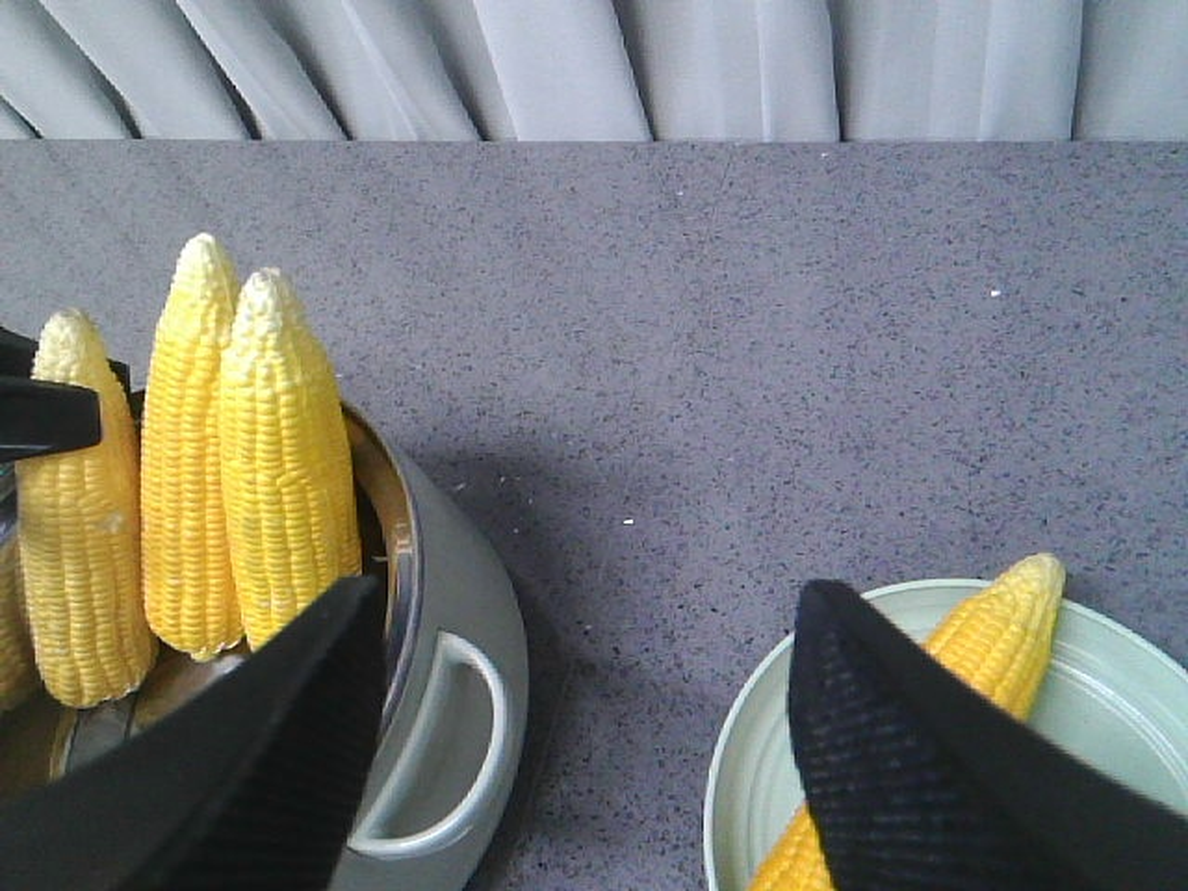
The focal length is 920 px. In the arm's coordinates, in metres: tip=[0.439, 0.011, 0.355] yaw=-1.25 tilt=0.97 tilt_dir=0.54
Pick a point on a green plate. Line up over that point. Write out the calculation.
Green plate: at (1110, 704)
Where the gripper would land: (786, 878)
Gap right in the image ≈ 0.123 m
Gap up in the image ≈ 0.059 m
Image right, in the arm's axes = (cos(yaw), sin(yaw)) = (cos(-1.25), sin(-1.25)) = (0.315, -0.949)
Image up, in the arm's axes = (-sin(yaw), cos(yaw)) = (0.949, 0.315)
Move = gap right × image right + gap up × image up = 0.123 × (0.315, -0.949) + 0.059 × (0.949, 0.315) = (0.095, -0.098) m
Target = tip + move = (0.439, 0.011) + (0.095, -0.098) = (0.534, -0.087) m
Length of the move = √(0.095² + (-0.098)²) = 0.136 m
Lined up to begin with (within 0.02 m)? 0.136 ≥ 0.02, so no
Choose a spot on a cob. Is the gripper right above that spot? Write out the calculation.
Cob: at (77, 496)
Where the gripper would land: (786, 878)
Gap right in the image ≈ -0.252 m
Gap up in the image ≈ 0.131 m
Image right, in the arm's axes = (cos(yaw), sin(yaw)) = (cos(-1.25), sin(-1.25)) = (0.315, -0.949)
Image up, in the arm's axes = (-sin(yaw), cos(yaw)) = (0.949, 0.315)
Move = gap right × image right + gap up × image up = -0.252 × (0.315, -0.949) + 0.131 × (0.949, 0.315) = (0.045, 0.280) m
Target = tip + move = (0.439, 0.011) + (0.045, 0.280) = (0.484, 0.291) m
Length of the move = √(0.045² + 0.280²) = 0.284 m
Lined up (within 0.02 m)? 0.284 ≥ 0.02, so no
